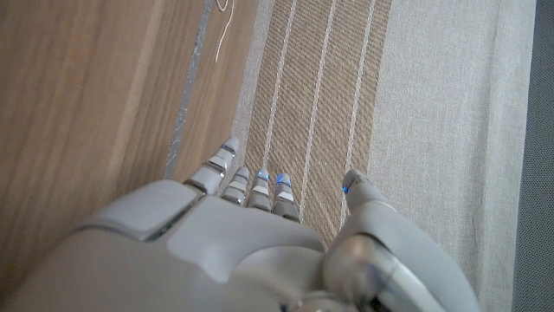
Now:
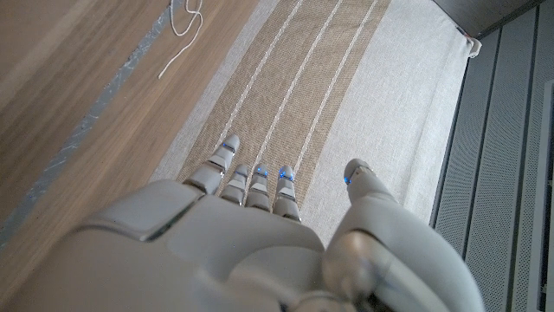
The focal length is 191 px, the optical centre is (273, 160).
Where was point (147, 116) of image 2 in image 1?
[213, 104]
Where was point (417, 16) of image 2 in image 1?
out of view
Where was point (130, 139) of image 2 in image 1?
[206, 129]
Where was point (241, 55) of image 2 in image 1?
[268, 20]
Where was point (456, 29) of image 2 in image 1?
out of view
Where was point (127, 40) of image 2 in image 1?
[192, 23]
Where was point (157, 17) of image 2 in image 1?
out of view
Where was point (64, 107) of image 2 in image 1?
[167, 101]
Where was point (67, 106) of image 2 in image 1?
[169, 100]
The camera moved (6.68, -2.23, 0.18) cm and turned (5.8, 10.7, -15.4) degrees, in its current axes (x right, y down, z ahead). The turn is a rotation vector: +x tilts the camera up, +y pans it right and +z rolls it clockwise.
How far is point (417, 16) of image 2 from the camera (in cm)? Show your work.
Same point in image 1: out of view, so can't triangulate
Estimated depth ~ 72.8 cm
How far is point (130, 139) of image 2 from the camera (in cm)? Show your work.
Same point in image 1: (206, 129)
Lens distortion: small
With the camera's turn undone = (206, 129) rotated by (-5.8, -10.7, 15.4) degrees = (174, 124)
Parallax in x = 174 - 130 = 44 px
Pixels from centre = 174 - 273 = -99 px
Depth = (focal length * move right - pixels from centre * move ahead) / parallax = (191 * 6.68 - (-99) * 0.18) / 44 = (1275.88 - (-17.82)) / 44 = 1293.7 / 44 = 29.4 cm
